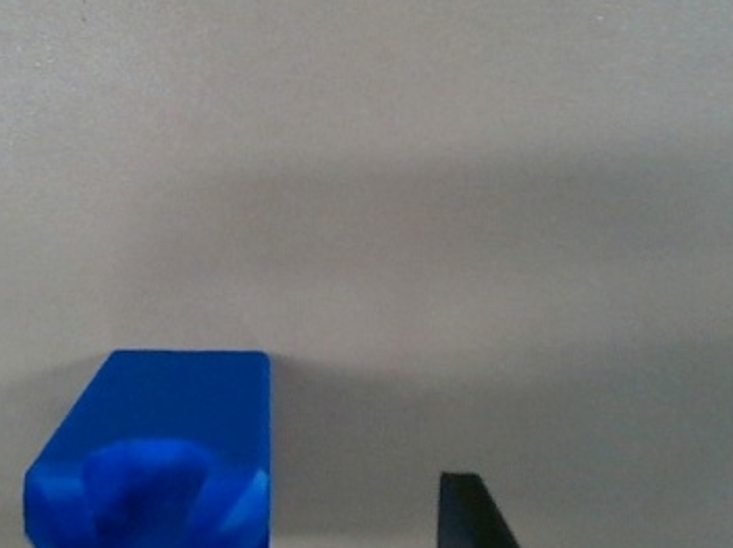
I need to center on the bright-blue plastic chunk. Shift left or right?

left

